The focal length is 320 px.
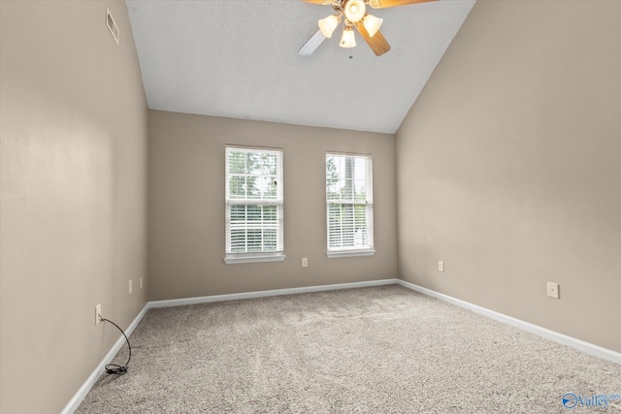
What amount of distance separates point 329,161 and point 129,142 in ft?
8.32

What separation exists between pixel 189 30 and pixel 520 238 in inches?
142

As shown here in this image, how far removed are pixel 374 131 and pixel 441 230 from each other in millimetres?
1764

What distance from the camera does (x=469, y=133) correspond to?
11.0 ft

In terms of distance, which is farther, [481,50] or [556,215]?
[481,50]

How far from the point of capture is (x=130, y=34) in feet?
9.36

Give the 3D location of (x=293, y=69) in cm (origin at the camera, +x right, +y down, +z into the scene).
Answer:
(-19, -155, 356)

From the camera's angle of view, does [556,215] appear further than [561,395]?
Yes

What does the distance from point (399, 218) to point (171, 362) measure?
347cm

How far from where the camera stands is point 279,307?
3533 millimetres

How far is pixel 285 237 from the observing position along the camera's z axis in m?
4.18

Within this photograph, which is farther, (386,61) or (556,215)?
(386,61)

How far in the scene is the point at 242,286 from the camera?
397cm

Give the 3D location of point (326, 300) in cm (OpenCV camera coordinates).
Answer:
(19, 113, 383)

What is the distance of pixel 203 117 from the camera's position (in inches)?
154

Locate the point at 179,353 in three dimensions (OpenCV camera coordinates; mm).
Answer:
(-977, 1097, 2365)

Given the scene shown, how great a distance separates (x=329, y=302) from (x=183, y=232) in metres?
1.92

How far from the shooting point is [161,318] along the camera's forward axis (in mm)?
3221

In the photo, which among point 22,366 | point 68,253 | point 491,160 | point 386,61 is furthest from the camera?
point 386,61

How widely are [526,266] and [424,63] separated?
2.49m

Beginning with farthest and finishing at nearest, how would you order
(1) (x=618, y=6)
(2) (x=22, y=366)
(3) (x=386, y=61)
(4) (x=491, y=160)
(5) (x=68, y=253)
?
1. (3) (x=386, y=61)
2. (4) (x=491, y=160)
3. (1) (x=618, y=6)
4. (5) (x=68, y=253)
5. (2) (x=22, y=366)

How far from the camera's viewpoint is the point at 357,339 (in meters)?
2.58

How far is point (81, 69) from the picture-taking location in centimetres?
178
